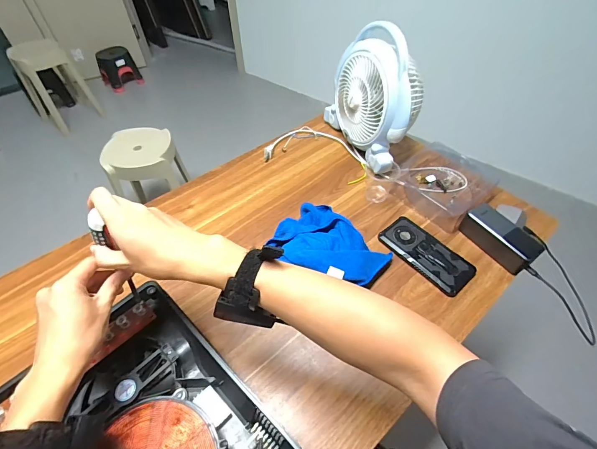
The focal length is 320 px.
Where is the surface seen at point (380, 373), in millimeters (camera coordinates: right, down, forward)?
(77, 139, 302)

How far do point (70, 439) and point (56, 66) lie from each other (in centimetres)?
264.5

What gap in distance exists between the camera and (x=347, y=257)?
1.758 ft

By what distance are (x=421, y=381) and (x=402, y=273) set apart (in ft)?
1.023

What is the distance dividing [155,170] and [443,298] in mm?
1467

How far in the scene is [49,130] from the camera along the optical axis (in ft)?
6.623

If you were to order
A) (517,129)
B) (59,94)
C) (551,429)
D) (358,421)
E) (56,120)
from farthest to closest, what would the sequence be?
(59,94) → (56,120) → (517,129) → (358,421) → (551,429)

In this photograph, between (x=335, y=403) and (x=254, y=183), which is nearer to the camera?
(x=335, y=403)

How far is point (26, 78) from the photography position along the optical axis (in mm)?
1908

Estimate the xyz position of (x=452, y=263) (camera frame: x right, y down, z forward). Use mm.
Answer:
(276, 69, 579)

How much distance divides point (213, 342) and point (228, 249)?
0.228 m

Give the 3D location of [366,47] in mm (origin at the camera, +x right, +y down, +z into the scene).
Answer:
(141, -368, 674)

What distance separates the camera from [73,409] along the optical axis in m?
0.416

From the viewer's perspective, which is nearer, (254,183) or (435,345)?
(435,345)

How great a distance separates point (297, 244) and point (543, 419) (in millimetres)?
384

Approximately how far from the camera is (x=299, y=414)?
44.0 centimetres

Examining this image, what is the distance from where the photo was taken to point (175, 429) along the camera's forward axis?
0.384 m

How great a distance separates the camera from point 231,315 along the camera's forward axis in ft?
1.214

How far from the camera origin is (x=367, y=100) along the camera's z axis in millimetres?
694

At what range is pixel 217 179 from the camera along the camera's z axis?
735 millimetres

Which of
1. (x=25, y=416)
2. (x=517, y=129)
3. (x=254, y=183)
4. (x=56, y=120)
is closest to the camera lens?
(x=25, y=416)

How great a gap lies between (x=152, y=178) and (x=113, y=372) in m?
1.317
